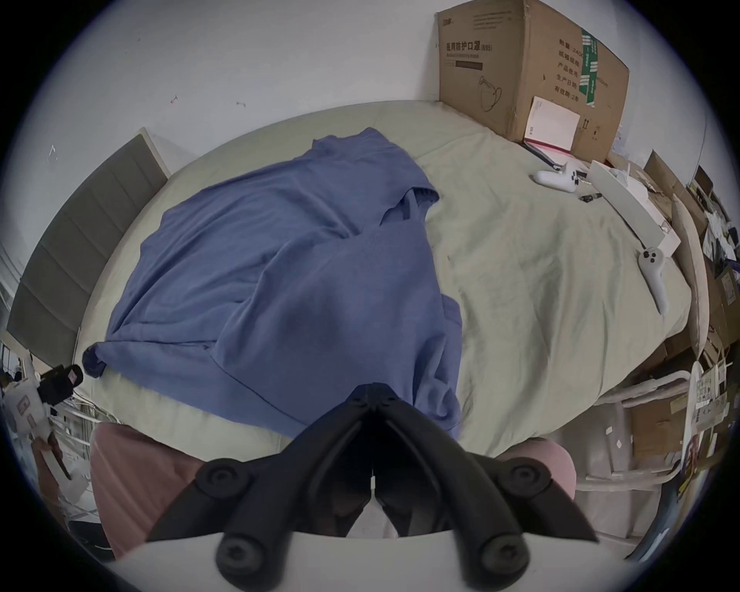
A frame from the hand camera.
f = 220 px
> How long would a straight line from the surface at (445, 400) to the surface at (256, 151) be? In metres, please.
0.743 metres.
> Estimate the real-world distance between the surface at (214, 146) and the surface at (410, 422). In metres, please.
1.330 metres.
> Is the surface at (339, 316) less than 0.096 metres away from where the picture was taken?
No.
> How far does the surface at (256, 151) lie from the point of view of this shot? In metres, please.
0.506 metres.
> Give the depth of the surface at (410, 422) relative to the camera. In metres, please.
0.071 metres.
